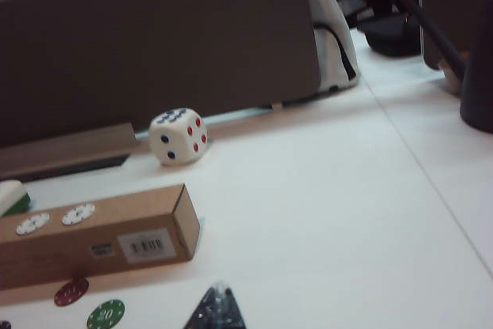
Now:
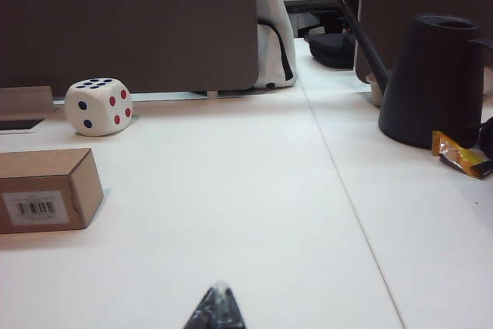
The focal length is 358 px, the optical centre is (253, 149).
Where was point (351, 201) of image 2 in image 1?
[448, 206]
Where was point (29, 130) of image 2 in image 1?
[120, 166]
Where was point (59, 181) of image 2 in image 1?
[164, 220]
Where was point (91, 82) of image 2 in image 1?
[168, 115]
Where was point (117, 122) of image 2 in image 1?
[196, 150]
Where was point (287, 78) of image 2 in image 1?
[350, 78]
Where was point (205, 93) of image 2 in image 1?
[270, 107]
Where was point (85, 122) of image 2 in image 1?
[169, 153]
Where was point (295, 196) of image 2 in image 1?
[385, 207]
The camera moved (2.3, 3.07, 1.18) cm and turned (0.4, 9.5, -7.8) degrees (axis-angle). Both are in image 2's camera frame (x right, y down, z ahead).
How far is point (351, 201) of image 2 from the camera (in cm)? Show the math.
Match in image 1: (448, 206)
Lens distortion: small
Corrected for the turn = (448, 206) rotated by (-0.4, -9.5, 7.8) degrees = (368, 225)
Disparity in y = 225 − 201 = 24 px
Pixels from centre = 225 − 149 = 76 px
Depth = (focal length × move down − pixels from centre × move ahead) / disparity = (358 × 3.07 − 76 × 1.18) / 24 = (1099.06 − 89.68) / 24 = 1009.38 / 24 = 42.1 cm
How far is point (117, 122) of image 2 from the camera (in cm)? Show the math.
Match in image 1: (196, 150)
Lens distortion: small
Corrected for the turn = (196, 150) rotated by (-0.4, -9.5, 7.8) degrees = (133, 140)
Disparity in y = 140 − 122 = 18 px
Pixels from centre = 140 − 149 = -9 px
Depth = (focal length × move down − pixels from centre × move ahead) / disparity = (358 × 3.07 − (-9) × 1.18) / 18 = (1099.06 − (-10.62)) / 18 = 1109.68 / 18 = 61.6 cm
